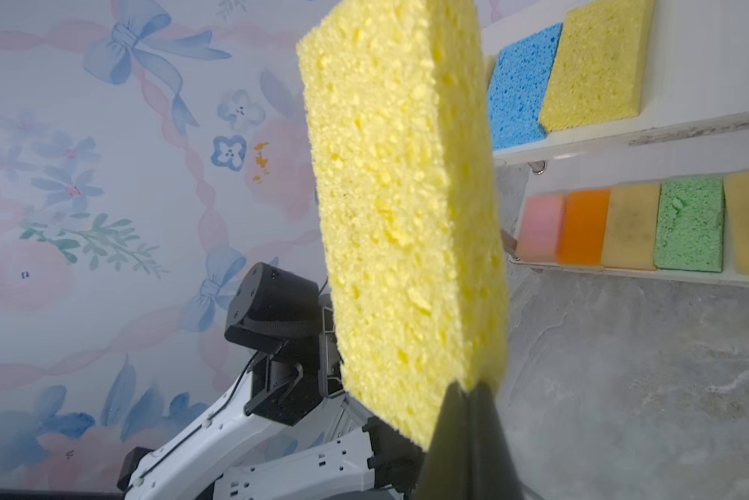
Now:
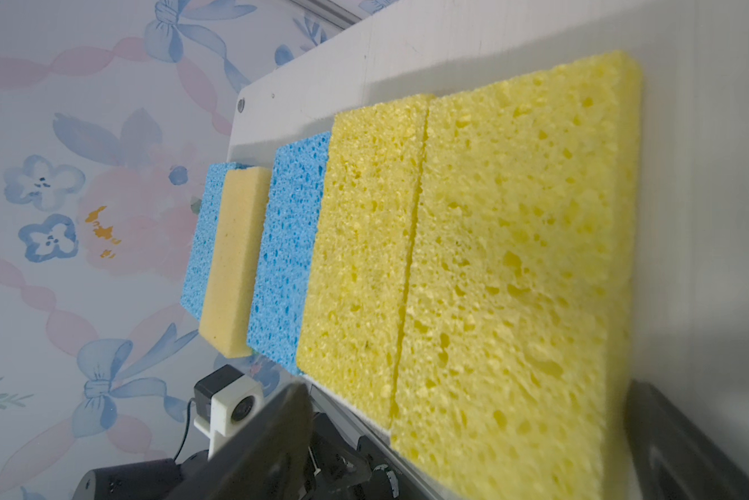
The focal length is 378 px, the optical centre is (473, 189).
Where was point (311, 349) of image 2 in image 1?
[554, 106]
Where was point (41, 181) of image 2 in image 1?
[240, 108]
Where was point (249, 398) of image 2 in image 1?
hidden
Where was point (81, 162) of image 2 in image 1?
[266, 106]
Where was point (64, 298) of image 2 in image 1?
[219, 201]
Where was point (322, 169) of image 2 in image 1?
[554, 38]
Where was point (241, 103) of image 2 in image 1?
hidden
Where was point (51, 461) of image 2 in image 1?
[155, 341]
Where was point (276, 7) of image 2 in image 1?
hidden
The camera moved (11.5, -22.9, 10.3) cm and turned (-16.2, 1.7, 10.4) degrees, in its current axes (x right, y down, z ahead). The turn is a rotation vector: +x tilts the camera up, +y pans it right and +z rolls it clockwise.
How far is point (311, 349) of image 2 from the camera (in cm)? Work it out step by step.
In image 1: (554, 106)
Lens distortion: small, but non-square pixels can throw off triangulation
Estimated depth ≈ 17.9 cm
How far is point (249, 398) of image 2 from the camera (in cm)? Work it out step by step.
In image 1: hidden, so can't triangulate
Estimated depth ≈ 31.8 cm
